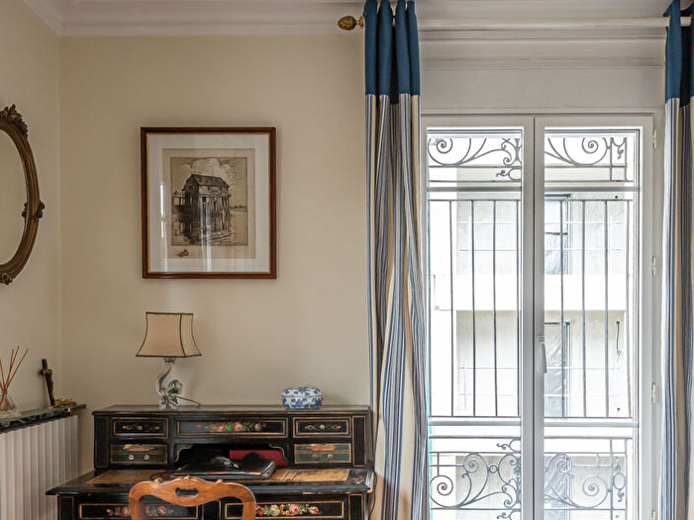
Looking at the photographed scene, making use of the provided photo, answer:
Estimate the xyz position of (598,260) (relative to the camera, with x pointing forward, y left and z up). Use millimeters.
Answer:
(3612, -1194, -11)

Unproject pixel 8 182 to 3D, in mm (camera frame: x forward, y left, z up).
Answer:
(3192, 1344, 293)

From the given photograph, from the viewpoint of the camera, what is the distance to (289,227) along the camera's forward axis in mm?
3642

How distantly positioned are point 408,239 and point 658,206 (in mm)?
1203

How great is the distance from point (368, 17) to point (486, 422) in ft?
6.24

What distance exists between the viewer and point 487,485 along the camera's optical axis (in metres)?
3.52

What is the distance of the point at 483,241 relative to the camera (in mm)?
3664

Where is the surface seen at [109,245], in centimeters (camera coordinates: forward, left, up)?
(367, 110, 5)

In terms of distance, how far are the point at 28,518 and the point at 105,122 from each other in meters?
1.83

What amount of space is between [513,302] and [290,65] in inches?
59.6

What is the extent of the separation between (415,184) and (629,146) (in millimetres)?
1071

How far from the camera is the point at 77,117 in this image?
375cm

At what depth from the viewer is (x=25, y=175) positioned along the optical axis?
3.33 m

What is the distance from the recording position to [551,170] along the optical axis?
3.67m

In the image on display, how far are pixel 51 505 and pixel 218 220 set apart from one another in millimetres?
1448

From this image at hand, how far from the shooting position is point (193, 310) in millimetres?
3621

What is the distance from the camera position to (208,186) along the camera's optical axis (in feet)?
12.0

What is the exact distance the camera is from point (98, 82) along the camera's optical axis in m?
3.76
